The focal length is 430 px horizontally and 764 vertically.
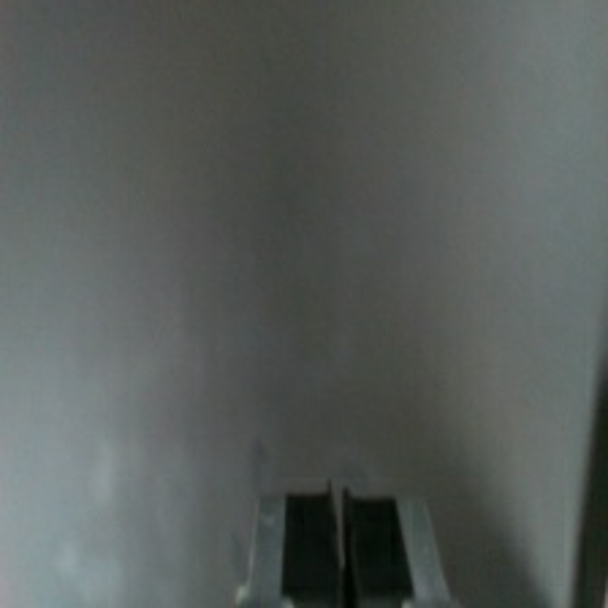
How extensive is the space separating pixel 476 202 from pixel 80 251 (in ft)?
0.531

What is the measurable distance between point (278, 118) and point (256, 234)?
28mm

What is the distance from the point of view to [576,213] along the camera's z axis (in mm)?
178

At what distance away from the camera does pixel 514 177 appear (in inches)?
6.88

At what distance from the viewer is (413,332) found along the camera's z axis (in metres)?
0.184

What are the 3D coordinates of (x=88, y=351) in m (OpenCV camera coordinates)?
(-0.093, 0.012, 0.181)

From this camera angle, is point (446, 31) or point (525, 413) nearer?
point (446, 31)

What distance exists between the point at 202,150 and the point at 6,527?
133mm

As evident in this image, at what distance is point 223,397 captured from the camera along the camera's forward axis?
18.7cm

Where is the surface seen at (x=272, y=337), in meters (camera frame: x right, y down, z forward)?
(-0.015, 0.009, 0.183)

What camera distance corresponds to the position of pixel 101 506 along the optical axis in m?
0.193

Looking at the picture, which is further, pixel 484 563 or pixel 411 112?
pixel 484 563

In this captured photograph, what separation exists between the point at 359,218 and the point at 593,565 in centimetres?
15.0

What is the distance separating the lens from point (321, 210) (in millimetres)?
175

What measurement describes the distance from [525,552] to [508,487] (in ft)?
0.073

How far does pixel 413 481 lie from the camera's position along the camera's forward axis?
19.5cm

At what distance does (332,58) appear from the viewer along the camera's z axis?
6.53 inches

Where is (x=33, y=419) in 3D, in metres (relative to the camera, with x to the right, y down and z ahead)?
(-0.118, 0.029, 0.185)

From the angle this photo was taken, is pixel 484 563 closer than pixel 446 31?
No

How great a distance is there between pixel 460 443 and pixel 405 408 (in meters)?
0.027

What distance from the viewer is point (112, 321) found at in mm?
180
